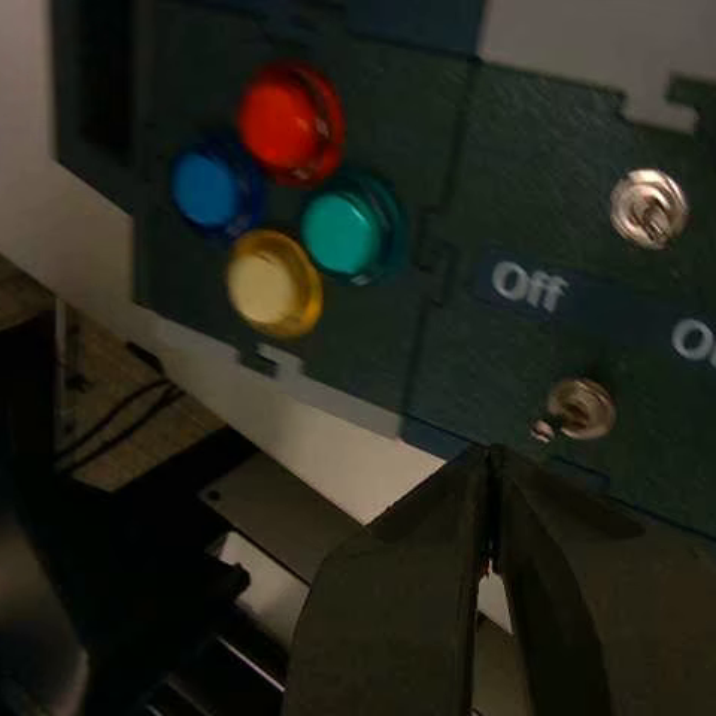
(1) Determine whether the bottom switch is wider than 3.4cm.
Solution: No.
